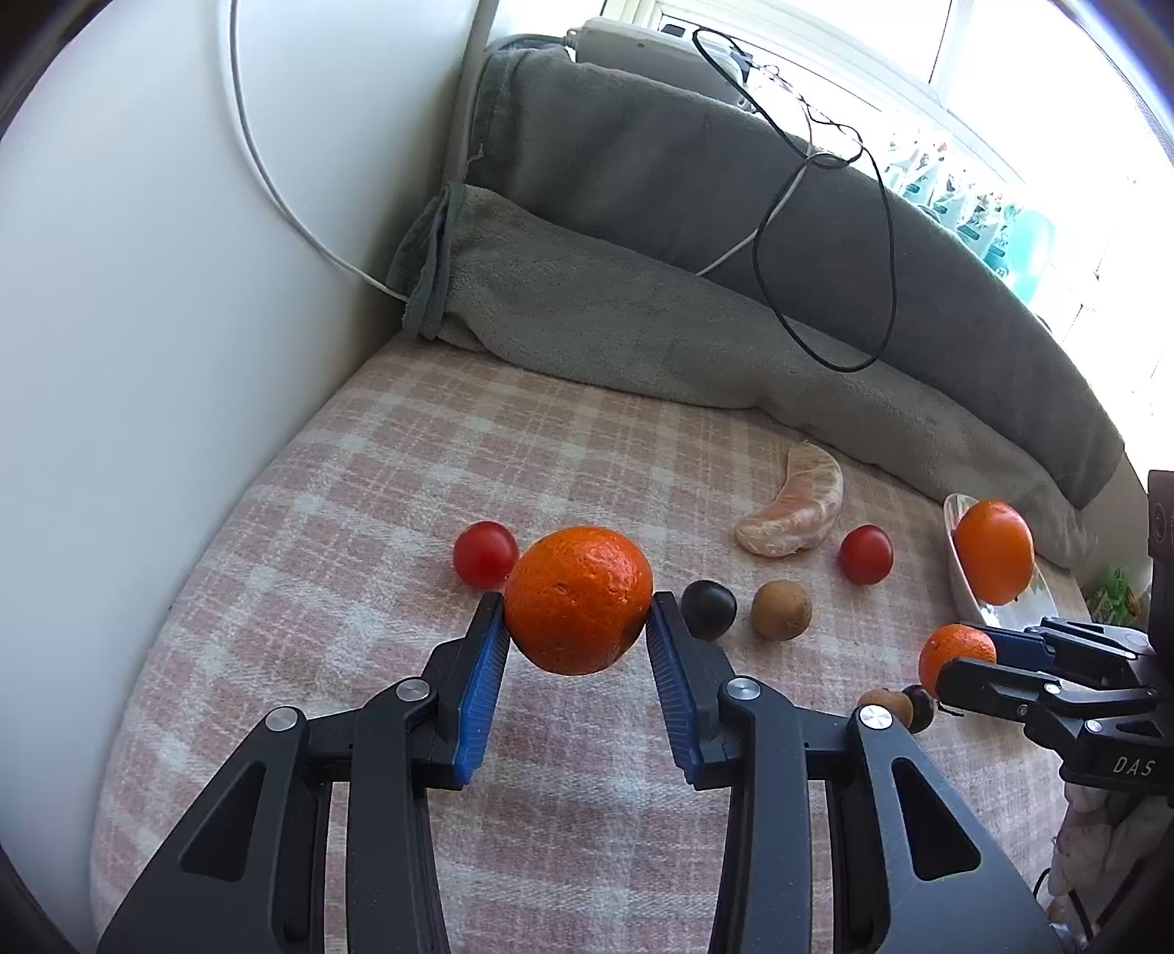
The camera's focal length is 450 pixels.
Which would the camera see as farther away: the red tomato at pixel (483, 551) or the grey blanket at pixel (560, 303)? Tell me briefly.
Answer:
That's the grey blanket.
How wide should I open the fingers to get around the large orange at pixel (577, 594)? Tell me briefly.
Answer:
It's about 0.039 m across.
